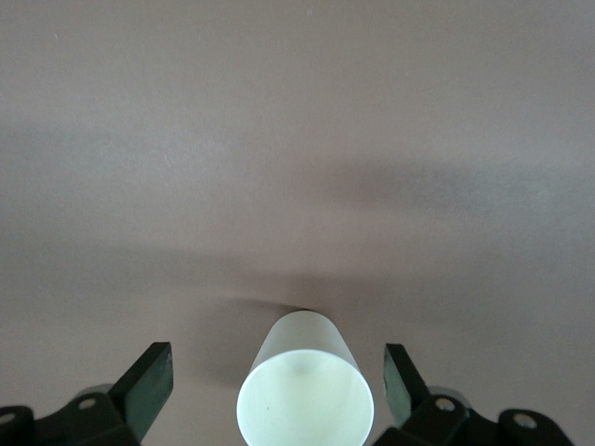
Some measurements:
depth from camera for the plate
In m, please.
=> not in view
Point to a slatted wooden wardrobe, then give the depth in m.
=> slatted wooden wardrobe not visible
Tell me the distance between the camera and the white cup. In m, please.
=> 0.269
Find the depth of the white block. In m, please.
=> not in this picture
